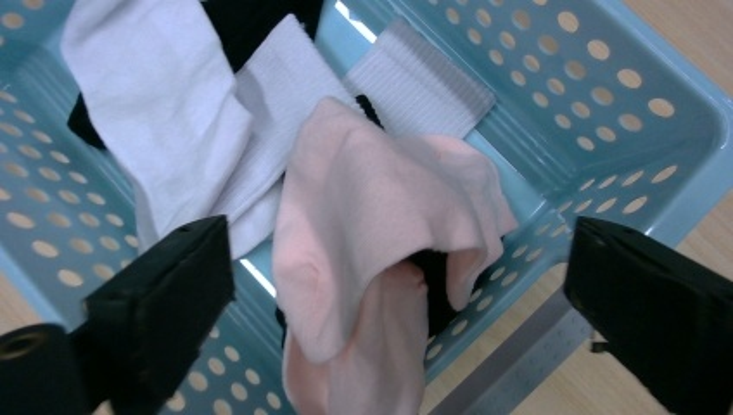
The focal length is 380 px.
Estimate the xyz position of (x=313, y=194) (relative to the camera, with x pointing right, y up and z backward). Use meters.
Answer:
(-0.020, 0.005, -0.145)

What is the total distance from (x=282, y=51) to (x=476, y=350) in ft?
0.608

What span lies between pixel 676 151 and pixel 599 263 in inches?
3.37

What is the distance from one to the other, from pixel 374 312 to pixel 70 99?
216mm

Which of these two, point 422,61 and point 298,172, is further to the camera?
point 422,61

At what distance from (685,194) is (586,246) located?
6.0 cm

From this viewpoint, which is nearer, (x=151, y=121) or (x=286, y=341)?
(x=286, y=341)

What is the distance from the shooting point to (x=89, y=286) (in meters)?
0.142

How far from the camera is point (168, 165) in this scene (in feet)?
0.605

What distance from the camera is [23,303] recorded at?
0.690ft

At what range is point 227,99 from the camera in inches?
6.79

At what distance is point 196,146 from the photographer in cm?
18.0

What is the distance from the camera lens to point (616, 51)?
0.420ft

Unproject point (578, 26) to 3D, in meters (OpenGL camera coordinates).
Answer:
(0.076, 0.065, -0.133)

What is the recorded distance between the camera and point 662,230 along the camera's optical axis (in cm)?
11.5

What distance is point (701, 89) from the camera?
0.117 metres

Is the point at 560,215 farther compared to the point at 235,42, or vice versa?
the point at 235,42
